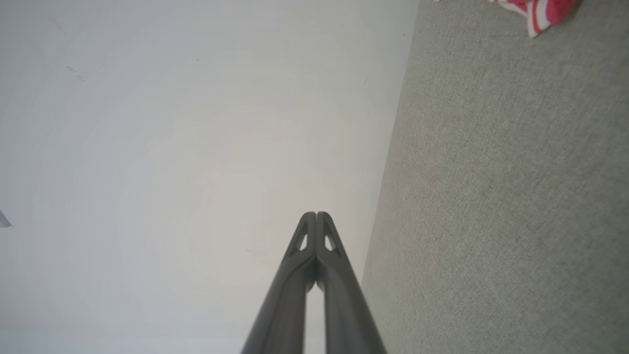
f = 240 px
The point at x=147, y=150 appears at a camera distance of 0.551m.
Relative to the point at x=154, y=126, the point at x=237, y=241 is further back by 0.156m.
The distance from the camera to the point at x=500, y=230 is 0.153m.
